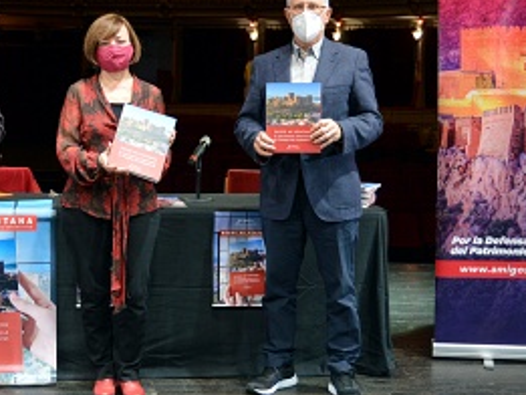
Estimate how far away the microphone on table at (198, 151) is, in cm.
414.3
